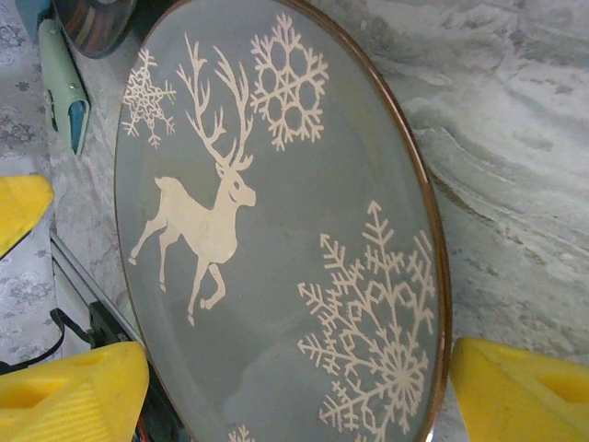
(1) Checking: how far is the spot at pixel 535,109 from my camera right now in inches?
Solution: 3.3
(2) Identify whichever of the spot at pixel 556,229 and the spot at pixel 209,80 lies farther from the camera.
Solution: spot at pixel 209,80
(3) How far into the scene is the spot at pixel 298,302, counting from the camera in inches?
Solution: 5.5
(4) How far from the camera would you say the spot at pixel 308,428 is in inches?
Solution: 5.5
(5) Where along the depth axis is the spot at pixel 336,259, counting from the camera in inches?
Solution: 4.7
